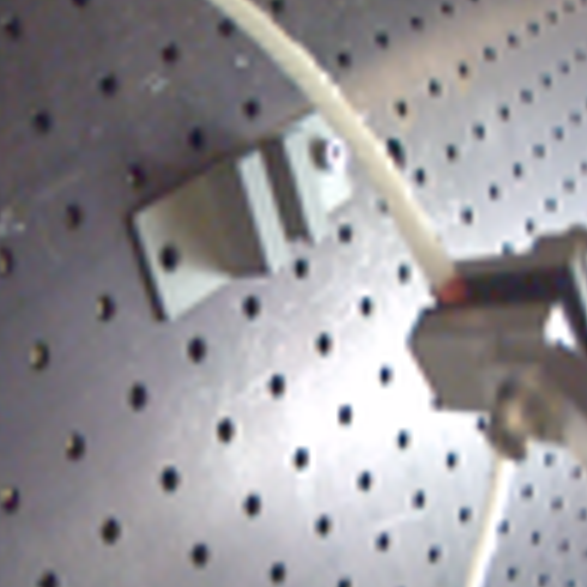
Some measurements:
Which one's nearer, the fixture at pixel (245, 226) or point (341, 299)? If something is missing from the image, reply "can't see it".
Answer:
The fixture at pixel (245, 226), it seems.
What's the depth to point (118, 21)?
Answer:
I'd say 0.197 m.
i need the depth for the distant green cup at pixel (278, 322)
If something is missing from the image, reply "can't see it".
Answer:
can't see it
